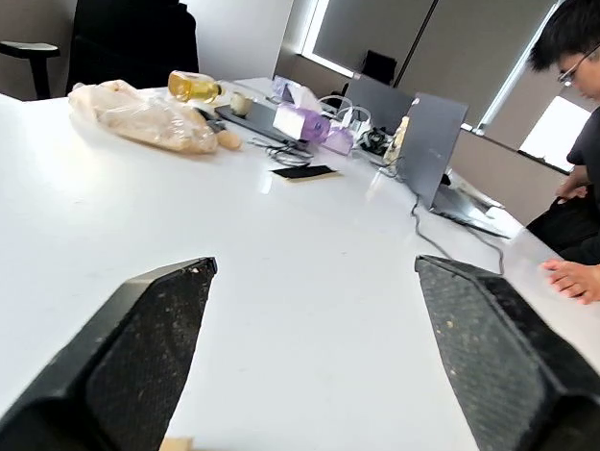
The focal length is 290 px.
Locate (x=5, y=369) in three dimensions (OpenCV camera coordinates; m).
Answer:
(-0.154, 0.075, 0.149)

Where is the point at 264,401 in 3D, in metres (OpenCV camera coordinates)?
(-0.023, 0.113, 0.182)

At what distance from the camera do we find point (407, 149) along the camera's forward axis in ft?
2.81

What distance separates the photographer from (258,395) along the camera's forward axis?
18.4 centimetres

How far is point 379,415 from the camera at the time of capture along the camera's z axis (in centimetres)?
20.1

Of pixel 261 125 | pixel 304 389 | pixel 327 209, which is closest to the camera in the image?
pixel 304 389

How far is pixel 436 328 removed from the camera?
0.272 ft

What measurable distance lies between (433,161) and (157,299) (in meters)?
0.73

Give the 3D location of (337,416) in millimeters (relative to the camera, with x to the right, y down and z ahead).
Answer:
(25, 130, 189)

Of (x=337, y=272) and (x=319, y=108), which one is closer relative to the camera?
(x=337, y=272)

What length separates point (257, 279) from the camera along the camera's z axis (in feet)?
0.92

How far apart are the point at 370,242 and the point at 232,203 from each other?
20.7cm

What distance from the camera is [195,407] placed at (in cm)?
16.5

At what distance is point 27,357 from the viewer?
157 mm

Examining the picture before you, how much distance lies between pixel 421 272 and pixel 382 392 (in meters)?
0.17

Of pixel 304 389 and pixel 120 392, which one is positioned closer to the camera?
pixel 120 392

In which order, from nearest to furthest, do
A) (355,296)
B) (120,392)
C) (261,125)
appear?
1. (120,392)
2. (355,296)
3. (261,125)

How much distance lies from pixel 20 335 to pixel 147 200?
0.587ft

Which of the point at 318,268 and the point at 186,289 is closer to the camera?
the point at 186,289

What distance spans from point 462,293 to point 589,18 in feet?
3.08

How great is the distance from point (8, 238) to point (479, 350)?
11.71 inches

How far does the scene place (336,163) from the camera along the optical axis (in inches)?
29.87

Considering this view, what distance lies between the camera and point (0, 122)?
0.35 metres
